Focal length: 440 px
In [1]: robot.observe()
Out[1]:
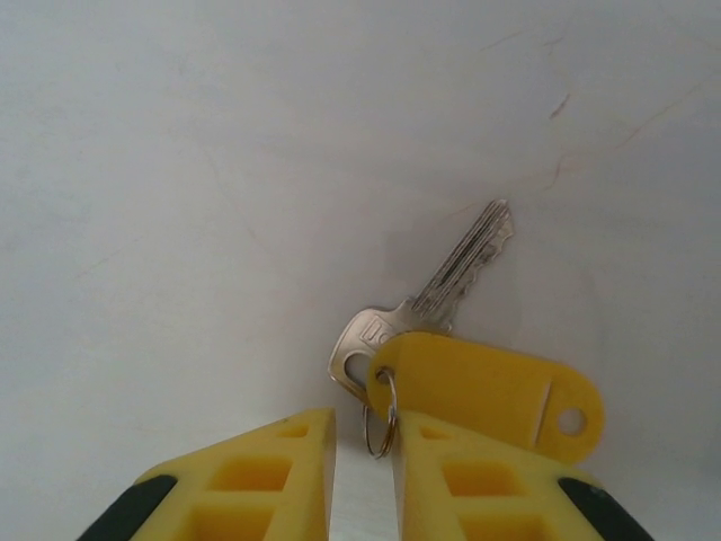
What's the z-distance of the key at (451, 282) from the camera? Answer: 9.5 cm
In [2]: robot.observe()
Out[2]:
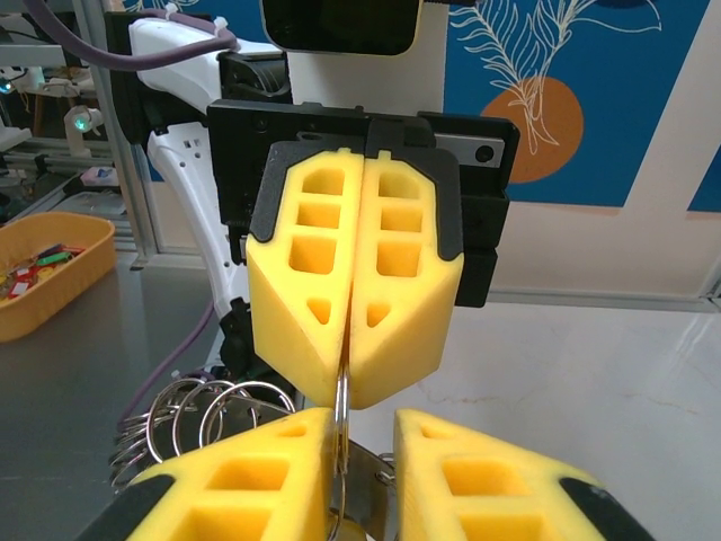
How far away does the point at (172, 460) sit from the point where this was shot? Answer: 6.9 cm
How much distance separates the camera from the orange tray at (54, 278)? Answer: 58.5 cm
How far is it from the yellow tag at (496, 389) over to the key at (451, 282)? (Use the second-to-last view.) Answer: 2.4 cm
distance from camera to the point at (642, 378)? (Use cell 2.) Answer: 58.3 cm
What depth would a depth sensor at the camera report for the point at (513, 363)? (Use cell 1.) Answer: 9.1 cm
